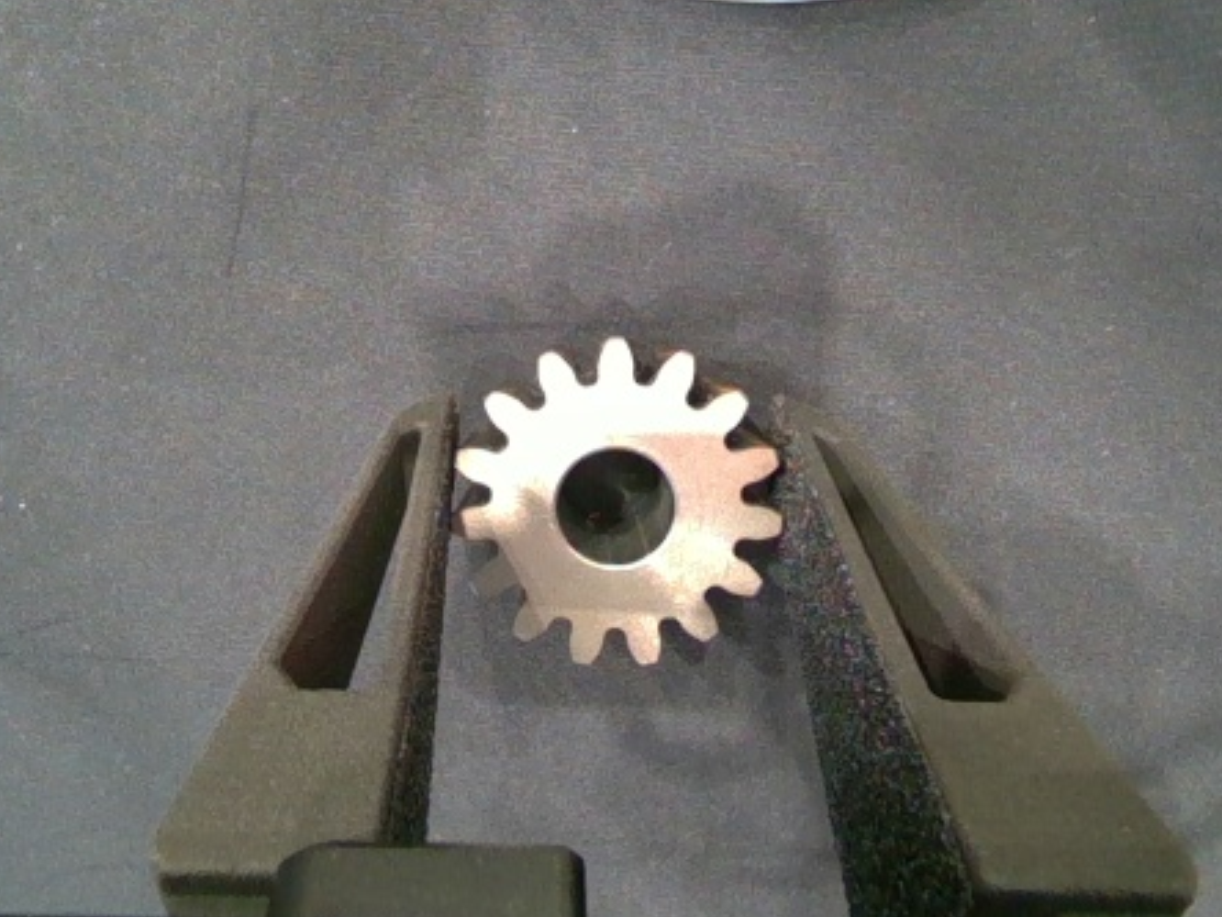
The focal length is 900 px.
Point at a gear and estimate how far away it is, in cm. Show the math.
Location: (617, 519)
Endpoints: (612, 340), (625, 639)
Size in the image = √((625 - 612)² + (639 - 340)²) = 299 px
Physical size ≈ 4.0 cm
Distance = focal length · physical size / size in the image = 900 · 4.0 / 299 = 12.0 cm
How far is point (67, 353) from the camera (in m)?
0.135
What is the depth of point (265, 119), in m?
0.129
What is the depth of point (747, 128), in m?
0.128
